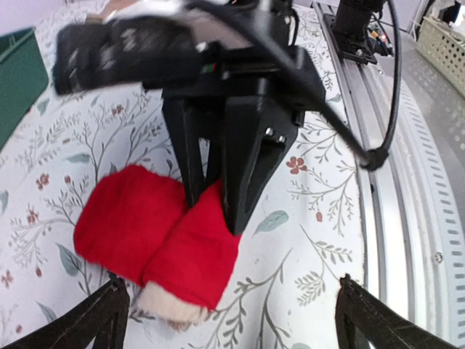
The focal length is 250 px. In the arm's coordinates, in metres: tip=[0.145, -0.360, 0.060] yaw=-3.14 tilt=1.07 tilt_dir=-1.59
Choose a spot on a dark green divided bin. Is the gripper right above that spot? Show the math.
Dark green divided bin: at (23, 73)
Where the gripper would land: (227, 306)
Error right in the picture ~ -0.246 m
Error up in the picture ~ 0.200 m
Picture right, in the arm's axes = (cos(yaw), sin(yaw)) = (cos(-3.14), sin(-3.14)) = (-1.000, -0.002)
Picture up, in the arm's axes = (-sin(yaw), cos(yaw)) = (0.002, -1.000)
Move = error right * picture right + error up * picture up = -0.246 * (-1.000, -0.002) + 0.200 * (0.002, -1.000) = (0.246, -0.200) m
Goal = tip + move = (0.145, -0.360) + (0.246, -0.200) = (0.391, -0.560) m
Distance to move = sqrt(0.246**2 + (-0.200)**2) = 0.317 m
Lined up (within 0.02 m)? 0.317 >= 0.02, so no
